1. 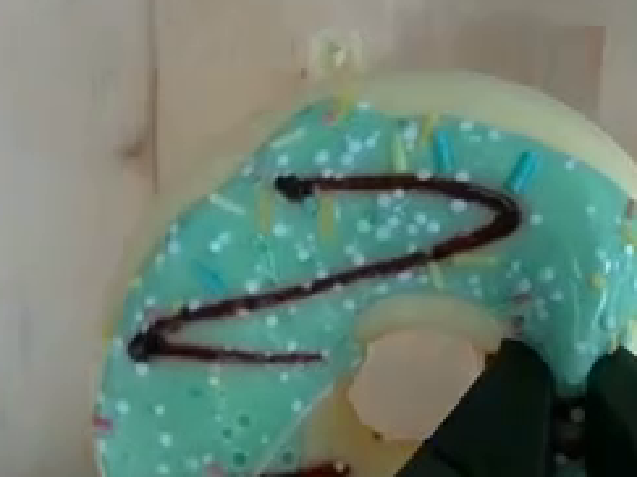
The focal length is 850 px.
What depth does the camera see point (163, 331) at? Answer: The camera is separated from point (163, 331) by 4.0 in.
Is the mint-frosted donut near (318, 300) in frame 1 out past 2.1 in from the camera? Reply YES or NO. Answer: YES
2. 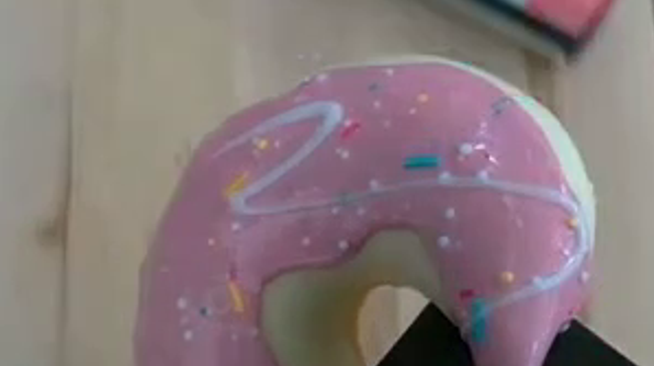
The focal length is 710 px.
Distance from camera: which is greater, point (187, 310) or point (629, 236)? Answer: Of the pair point (187, 310) and point (629, 236), the one farther out is point (629, 236).
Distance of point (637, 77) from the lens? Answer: The camera is separated from point (637, 77) by 8.3 in.
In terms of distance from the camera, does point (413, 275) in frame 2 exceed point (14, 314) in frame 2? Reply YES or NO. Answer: NO
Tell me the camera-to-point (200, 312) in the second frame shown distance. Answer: The camera is separated from point (200, 312) in the second frame shown by 3.7 in.
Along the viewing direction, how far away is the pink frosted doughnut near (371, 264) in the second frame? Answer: Along the camera's viewing axis, the pink frosted doughnut near (371, 264) in the second frame is 3.6 in out.
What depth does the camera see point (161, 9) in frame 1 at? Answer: From where the picture was taken, point (161, 9) in frame 1 is about 6.8 in away.
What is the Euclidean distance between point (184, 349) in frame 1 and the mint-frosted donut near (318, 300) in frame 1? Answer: Taking depth into account, point (184, 349) in frame 1 and the mint-frosted donut near (318, 300) in frame 1 are 0.6 in apart.
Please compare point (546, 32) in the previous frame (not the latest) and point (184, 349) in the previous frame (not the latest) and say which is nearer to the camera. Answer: Of point (546, 32) in the previous frame (not the latest) and point (184, 349) in the previous frame (not the latest), nearest the camera position is point (184, 349) in the previous frame (not the latest).
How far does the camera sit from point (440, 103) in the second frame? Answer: The z-distance from the camera to point (440, 103) in the second frame is 3.5 in.
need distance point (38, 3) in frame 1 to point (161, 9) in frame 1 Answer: From point (38, 3) in frame 1 to point (161, 9) in frame 1 it is 0.9 in.
